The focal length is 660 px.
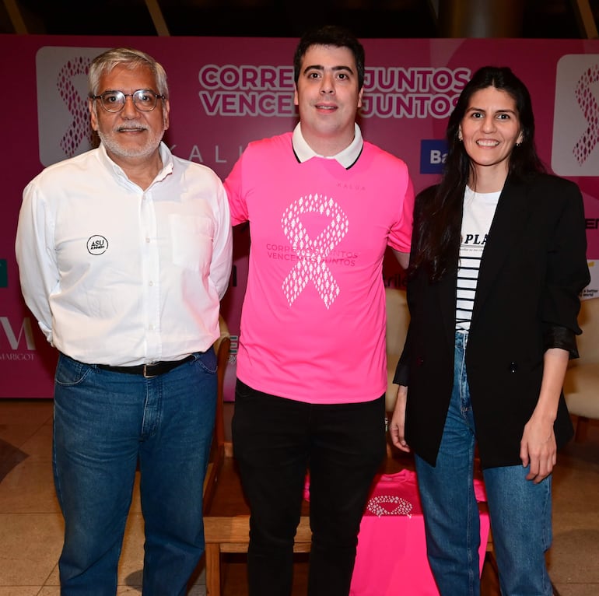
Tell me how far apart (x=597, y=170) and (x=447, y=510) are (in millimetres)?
3546

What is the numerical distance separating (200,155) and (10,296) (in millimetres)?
1710

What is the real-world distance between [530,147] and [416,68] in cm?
287

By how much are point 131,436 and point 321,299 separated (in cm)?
70

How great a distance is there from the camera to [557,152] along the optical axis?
4703 mm

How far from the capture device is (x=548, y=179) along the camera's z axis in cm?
189

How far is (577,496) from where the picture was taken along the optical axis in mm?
3578

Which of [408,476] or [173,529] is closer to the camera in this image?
[173,529]

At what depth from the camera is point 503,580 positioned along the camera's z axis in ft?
6.23

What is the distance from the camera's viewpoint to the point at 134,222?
6.31ft

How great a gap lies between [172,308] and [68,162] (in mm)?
540

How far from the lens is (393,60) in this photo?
15.0 ft

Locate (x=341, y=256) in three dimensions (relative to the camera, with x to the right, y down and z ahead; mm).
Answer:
(130, -128, 2023)

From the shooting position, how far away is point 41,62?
14.7ft

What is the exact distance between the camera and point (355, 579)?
2.54m

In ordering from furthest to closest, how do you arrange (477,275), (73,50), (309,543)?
(73,50) → (309,543) → (477,275)

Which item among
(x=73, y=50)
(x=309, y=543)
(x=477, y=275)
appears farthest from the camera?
(x=73, y=50)

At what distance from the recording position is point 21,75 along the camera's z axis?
4496mm

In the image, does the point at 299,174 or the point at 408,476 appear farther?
the point at 408,476

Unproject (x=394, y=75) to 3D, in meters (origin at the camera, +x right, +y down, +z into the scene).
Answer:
(0.66, -1.54, 4.58)

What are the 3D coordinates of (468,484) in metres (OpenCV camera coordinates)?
(0.51, 0.56, 1.99)

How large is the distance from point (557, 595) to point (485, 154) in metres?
1.91

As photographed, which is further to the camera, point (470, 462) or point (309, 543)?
point (309, 543)
